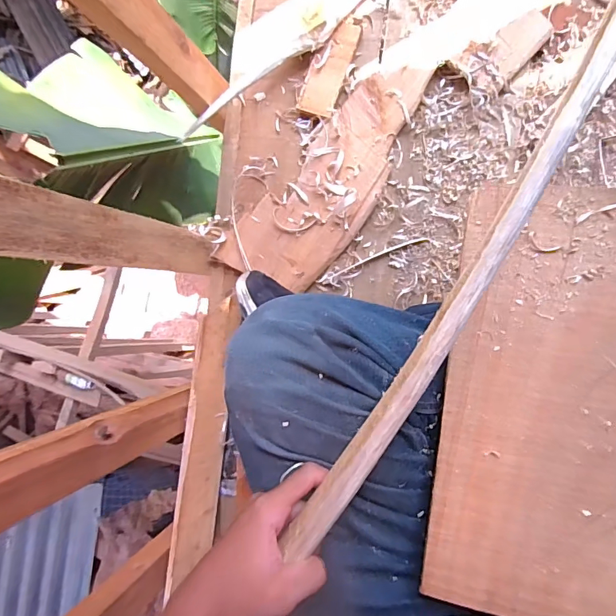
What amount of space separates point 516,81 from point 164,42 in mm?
392

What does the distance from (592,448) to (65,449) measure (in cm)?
42.6

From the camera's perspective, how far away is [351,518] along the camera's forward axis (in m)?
0.351

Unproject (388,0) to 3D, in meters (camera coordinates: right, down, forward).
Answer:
(0.100, -0.379, 0.505)

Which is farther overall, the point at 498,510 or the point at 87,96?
the point at 87,96

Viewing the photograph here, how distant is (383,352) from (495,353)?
0.088 meters

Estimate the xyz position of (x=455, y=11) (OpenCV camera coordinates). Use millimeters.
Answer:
(176, -351, 477)

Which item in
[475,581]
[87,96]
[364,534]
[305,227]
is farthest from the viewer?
[87,96]

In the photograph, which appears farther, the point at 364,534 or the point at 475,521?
the point at 364,534

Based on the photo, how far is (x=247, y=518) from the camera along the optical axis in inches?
12.99

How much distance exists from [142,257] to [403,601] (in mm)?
382

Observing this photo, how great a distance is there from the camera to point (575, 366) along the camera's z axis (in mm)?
307

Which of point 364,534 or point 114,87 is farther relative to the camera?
point 114,87

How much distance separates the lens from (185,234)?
51.3cm

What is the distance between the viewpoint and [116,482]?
5.276 ft

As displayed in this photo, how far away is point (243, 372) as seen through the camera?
34.6 centimetres

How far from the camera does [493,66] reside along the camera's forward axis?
18.25 inches

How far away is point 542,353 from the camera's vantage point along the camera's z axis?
31.5 centimetres

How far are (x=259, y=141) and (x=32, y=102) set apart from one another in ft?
1.431

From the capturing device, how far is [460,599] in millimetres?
315

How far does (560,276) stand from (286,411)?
0.237 metres

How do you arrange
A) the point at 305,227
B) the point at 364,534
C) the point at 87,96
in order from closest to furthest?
the point at 364,534 < the point at 305,227 < the point at 87,96

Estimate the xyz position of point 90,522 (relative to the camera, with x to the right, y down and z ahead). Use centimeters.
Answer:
(-69.4, 69.2, 152.3)
